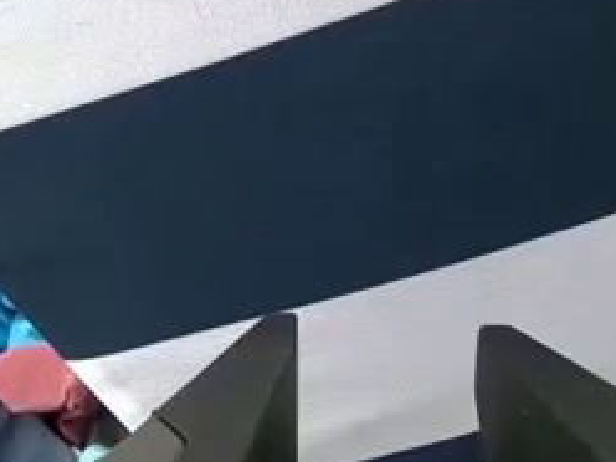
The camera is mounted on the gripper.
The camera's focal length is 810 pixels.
**Question:** How far apart, point to point, are the spot at x=199, y=45 and the spot at x=75, y=105, in cm?
**Answer:** ~2.8 cm

**Question:** How far apart, point to point, are the spot at x=465, y=418 and the spot at x=438, y=254, in cm?
**Answer:** ~6.3 cm

**Question:** How far apart, point to point, are the spot at x=294, y=150 and the spot at x=358, y=214, in cm?
**Answer:** ~2.2 cm

**Question:** What's the depth of the spot at x=75, y=105 in this frame, in cm?
**Answer:** ~15.3 cm

**Question:** Between the spot at x=465, y=418 and the spot at x=438, y=254, which is further from where the shot was taken?
**Answer:** The spot at x=465, y=418

**Question:** Check the photo: how much farther is the spot at x=334, y=219 than the spot at x=199, y=45, in cm?
**Answer:** ~3.0 cm

**Question:** Please tell me the depth of the spot at x=294, y=150 as seen from the camera. Use cm.
**Answer:** ~16.1 cm

